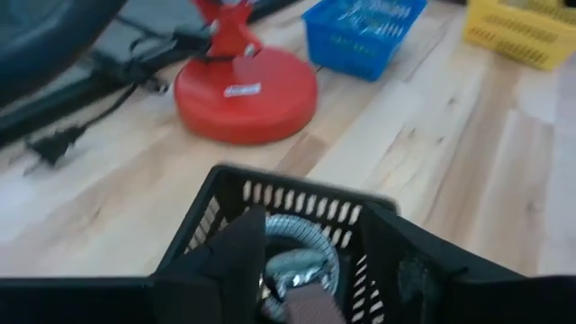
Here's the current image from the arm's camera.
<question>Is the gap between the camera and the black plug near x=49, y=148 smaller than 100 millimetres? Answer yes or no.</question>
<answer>no</answer>
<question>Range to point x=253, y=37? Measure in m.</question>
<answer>0.259 metres</answer>
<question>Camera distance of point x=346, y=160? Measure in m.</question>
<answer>0.262 metres</answer>
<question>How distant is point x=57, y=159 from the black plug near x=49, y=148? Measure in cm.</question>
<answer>1.1 centimetres</answer>
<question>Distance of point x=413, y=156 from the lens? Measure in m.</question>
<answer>0.269 metres</answer>
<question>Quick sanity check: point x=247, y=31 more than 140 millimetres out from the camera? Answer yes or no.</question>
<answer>yes</answer>
